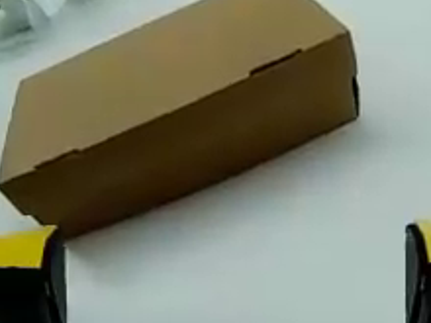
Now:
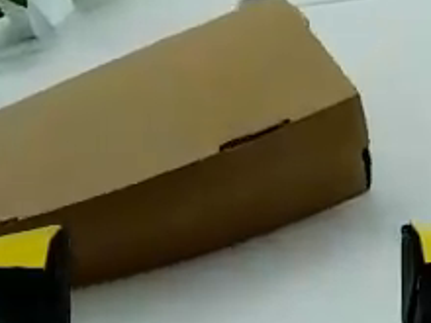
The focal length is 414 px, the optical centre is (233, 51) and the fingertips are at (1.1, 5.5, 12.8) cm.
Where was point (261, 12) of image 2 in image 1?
out of view
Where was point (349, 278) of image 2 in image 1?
[345, 199]
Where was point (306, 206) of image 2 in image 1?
[306, 133]
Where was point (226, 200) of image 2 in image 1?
[227, 134]
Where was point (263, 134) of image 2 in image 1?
[281, 61]
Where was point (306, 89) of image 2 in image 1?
[302, 34]
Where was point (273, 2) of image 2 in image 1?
out of view
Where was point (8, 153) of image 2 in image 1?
[47, 107]
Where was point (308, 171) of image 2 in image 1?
[302, 103]
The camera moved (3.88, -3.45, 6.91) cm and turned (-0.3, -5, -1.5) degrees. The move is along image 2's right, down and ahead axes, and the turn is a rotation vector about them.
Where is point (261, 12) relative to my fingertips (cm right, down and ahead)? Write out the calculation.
In image 1: out of view, so can't triangulate
Depth ~ 32.3 cm
Right of the camera = (x - centre x) * depth / focal length = (261 - 233) * 32.3 / 414 = 2.2 cm
Down from the camera = (y - centre y) * depth / focal length = (12 - 51) * 32.3 / 414 = -3.0 cm
From the fingertips = (right, down, depth) - fingertips = (2.2, -3.0, 32.3) - (1.1, 5.5, 12.8) = (1.1, -8.5, 19.5) cm
Between the fingers? no
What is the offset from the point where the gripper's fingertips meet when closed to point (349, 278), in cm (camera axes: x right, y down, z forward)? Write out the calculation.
In image 1: (345, 199)
Lens distortion: too large to triangulate
Depth ~ 21.4 cm
Right of the camera ~ 7.0 cm
Down from the camera ~ 13.7 cm
From the fingertips = (right, down, depth) - fingertips = (7.0, 13.7, 21.4) - (1.1, 5.5, 12.8) = (5.9, 8.2, 8.6) cm
Between the fingers? no
